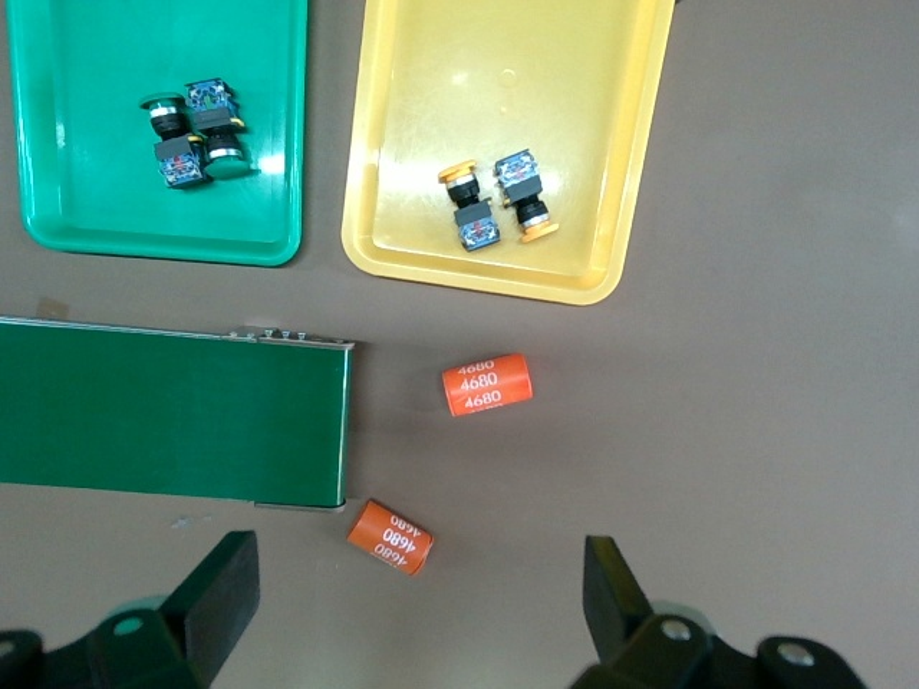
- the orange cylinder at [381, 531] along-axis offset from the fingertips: 37.9 centimetres
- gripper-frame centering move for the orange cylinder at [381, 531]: left 6.8 centimetres and down 17.2 centimetres
